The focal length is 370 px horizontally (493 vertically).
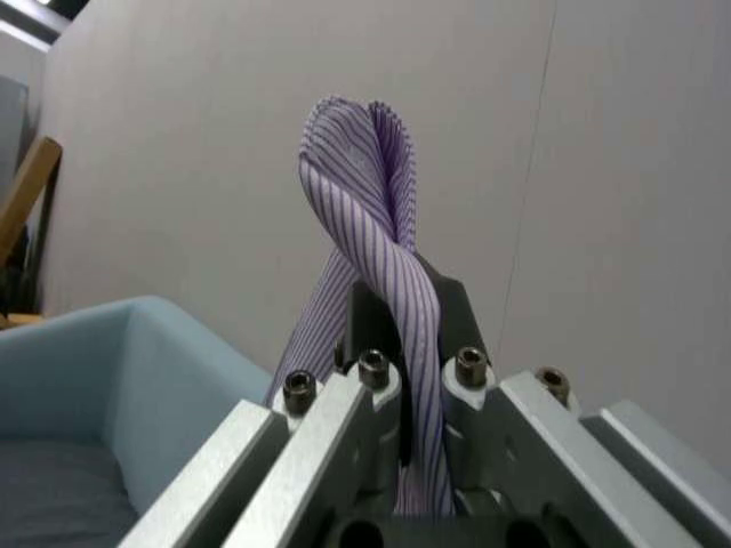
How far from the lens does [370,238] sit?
11.6cm

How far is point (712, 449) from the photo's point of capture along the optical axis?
13.93 inches

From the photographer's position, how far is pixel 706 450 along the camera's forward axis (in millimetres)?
357
